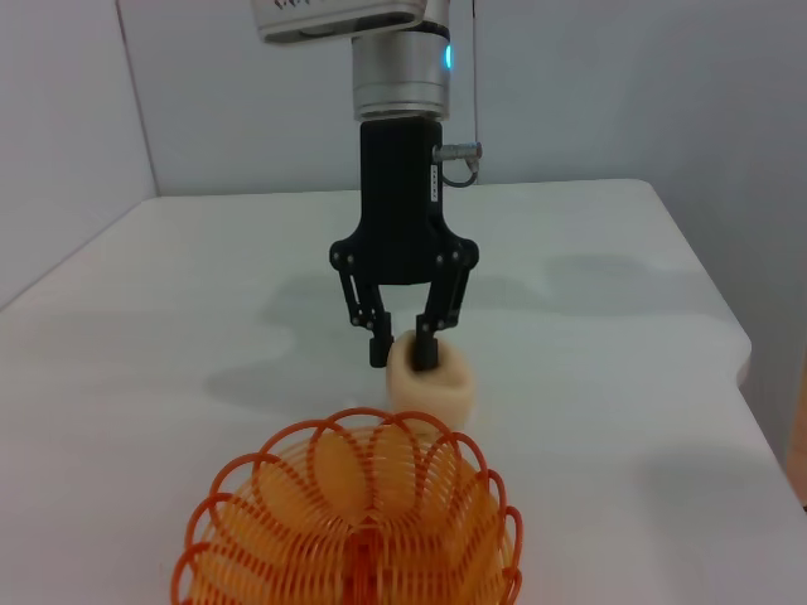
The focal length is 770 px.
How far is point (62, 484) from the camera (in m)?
0.434
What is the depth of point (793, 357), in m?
0.888
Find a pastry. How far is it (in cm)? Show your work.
Location: (433, 383)
Opposite edges: (388, 366), (474, 393)
Size in the image = sqrt((474 - 388)^2 + (393 - 366)^2) = 90 px
Physical size ≈ 5.1 cm
Depth = focal length * physical size / size in the image = 770 * 5.1 / 90 = 43.6 cm
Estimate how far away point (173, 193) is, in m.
0.911
